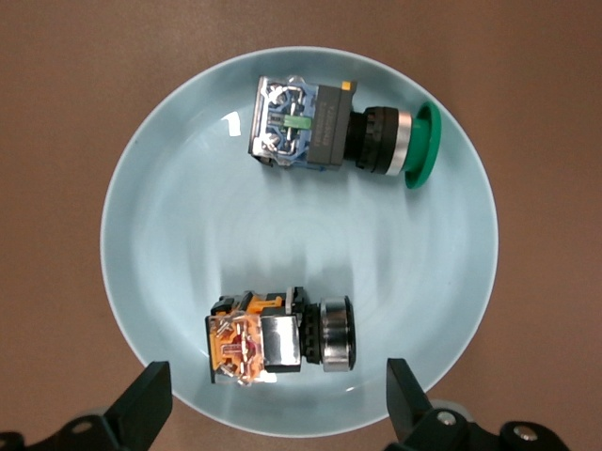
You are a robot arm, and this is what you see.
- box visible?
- No.
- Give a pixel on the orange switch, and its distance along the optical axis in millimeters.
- (273,338), 156 millimetres
